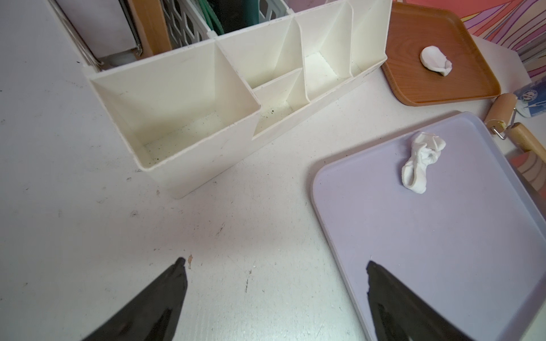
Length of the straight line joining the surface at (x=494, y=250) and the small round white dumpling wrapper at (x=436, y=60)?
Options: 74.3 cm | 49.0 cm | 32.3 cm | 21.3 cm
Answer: 32.3 cm
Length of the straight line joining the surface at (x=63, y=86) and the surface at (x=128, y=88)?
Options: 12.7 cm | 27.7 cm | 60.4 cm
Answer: 12.7 cm
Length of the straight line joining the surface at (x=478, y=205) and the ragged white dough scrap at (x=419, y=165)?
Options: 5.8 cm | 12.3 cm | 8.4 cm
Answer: 12.3 cm
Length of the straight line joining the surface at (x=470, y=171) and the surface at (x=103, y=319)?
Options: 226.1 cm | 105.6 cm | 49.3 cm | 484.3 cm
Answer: 49.3 cm
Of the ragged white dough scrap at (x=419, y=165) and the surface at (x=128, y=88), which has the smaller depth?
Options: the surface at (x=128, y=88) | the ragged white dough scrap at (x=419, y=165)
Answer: the surface at (x=128, y=88)
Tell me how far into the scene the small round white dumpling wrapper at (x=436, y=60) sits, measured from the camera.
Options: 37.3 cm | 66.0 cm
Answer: 37.3 cm
